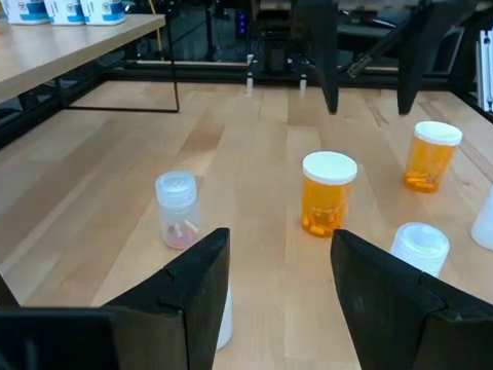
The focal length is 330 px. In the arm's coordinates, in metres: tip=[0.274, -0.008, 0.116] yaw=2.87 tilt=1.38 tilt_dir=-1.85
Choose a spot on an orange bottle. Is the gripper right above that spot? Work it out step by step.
Orange bottle: at (438, 137)
Going straight down, the gripper lands: below the picture
Gap right in the picture ~ 0.178 m
Gap up in the picture ~ 0.229 m
Picture right, in the arm's axes = (cos(yaw), sin(yaw)) = (cos(2.87), sin(2.87)) = (-0.963, 0.268)
Picture up, in the arm's axes = (-sin(yaw), cos(yaw)) = (-0.268, -0.963)
Move = gap right * picture right + gap up * picture up = 0.178 * (-0.963, 0.268) + 0.229 * (-0.268, -0.963) = (-0.233, -0.173) m
New position = tip + move = (0.274, -0.008) + (-0.233, -0.173) = (0.041, -0.181) m
Distance to move = sqrt((-0.233)**2 + (-0.173)**2) = 0.290 m
Lined up (within 0.02 m)? 0.290 >= 0.02, so no
